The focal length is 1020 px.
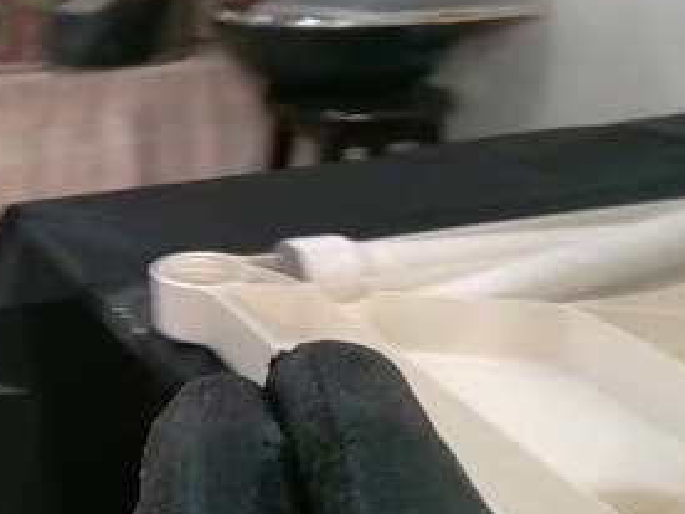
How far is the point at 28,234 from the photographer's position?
75.6cm

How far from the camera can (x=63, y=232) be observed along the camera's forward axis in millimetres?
741

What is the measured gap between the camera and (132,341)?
59.2 cm

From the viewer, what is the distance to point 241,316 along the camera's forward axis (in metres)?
0.527

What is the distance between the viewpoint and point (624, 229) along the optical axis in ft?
2.079

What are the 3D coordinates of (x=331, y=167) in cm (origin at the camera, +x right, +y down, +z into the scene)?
(-1.2, -7.9, 91.9)

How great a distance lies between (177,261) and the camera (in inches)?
22.85

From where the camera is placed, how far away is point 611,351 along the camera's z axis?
50.6cm

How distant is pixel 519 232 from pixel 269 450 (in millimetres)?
547

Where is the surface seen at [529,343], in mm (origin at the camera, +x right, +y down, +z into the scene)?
(93, 44, 527)

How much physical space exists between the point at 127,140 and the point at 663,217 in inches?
33.40

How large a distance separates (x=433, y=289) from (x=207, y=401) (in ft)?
1.544

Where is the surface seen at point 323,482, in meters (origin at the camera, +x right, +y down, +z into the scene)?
(-0.001, 0.017, 0.074)

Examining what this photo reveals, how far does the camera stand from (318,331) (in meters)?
0.519

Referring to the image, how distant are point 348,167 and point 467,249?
1.144ft

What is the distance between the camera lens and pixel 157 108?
135.8 cm

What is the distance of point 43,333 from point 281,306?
0.314 meters
